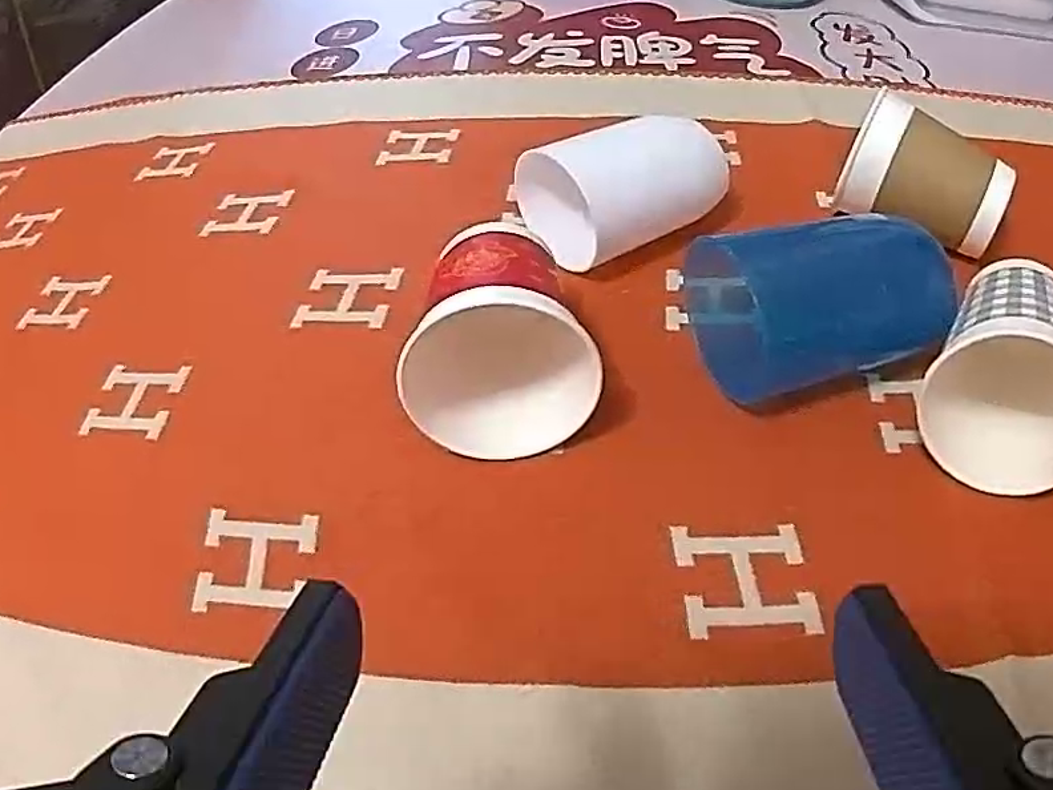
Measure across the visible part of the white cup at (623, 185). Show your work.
Physical size ≈ 5.9 cm
Opposite edges: (598, 129), (648, 241)
Size in the image = √((648 − 598)² + (241 − 129)²) = 123 px
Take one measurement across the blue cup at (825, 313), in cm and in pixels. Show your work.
Physical size ≈ 6.4 cm
Opposite edges: (798, 224), (845, 377)
Size in the image = √((845 − 798)² + (377 − 224)²) = 160 px
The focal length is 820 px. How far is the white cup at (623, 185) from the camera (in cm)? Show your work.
Depth = focal length × physical size / size in the image = 820 × 5.9 / 123 = 39.3 cm
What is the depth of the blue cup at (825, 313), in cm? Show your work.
Depth = focal length × physical size / size in the image = 820 × 6.4 / 160 = 32.8 cm
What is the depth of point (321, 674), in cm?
9.2
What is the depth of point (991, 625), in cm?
25.8
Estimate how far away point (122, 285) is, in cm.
39.6
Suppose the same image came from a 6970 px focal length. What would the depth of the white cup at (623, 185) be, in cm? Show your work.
Depth = focal length × physical size / size in the image = 6970 × 5.9 / 123 = 334.3 cm
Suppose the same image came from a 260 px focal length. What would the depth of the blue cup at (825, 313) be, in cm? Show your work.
Depth = focal length × physical size / size in the image = 260 × 6.4 / 160 = 10.4 cm
